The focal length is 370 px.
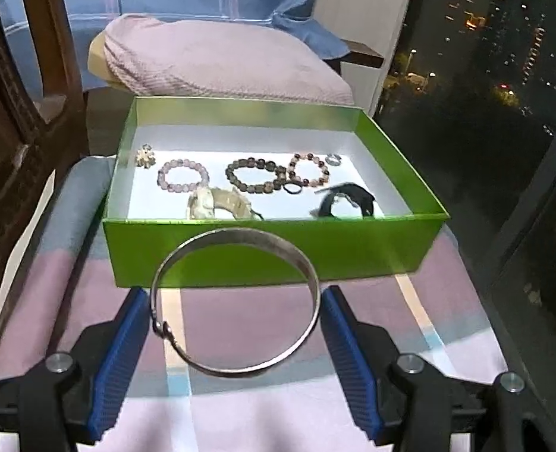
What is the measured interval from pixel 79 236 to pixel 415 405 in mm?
275

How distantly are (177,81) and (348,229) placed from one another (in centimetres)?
29.4

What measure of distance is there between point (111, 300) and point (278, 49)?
1.640 feet

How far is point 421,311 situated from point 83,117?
1.244ft

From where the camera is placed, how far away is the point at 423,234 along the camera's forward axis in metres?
0.302

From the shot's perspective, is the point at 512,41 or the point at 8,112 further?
the point at 512,41

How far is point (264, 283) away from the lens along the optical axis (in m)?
0.299

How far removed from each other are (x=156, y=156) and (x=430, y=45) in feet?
3.661

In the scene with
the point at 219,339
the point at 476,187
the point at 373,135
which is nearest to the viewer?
the point at 219,339

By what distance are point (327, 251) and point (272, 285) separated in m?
0.056

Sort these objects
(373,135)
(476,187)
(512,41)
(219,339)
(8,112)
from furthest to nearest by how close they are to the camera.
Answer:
(476,187)
(512,41)
(373,135)
(219,339)
(8,112)

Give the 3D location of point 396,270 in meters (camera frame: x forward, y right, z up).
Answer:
(0.331, 0.113, -0.042)

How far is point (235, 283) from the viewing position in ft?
0.958

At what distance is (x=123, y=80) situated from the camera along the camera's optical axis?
43.4 centimetres

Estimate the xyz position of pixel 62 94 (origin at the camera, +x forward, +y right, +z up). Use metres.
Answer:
(0.280, -0.198, 0.121)

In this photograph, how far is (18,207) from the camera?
20.4 cm

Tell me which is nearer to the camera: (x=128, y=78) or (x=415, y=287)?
(x=415, y=287)

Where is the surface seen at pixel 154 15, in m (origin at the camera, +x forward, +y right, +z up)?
(0.819, -0.317, 0.563)

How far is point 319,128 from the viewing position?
44.3cm

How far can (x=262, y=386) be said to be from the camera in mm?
238

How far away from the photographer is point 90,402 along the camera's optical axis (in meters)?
0.065

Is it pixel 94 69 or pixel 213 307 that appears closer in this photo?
pixel 213 307

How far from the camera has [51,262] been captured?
0.754 ft
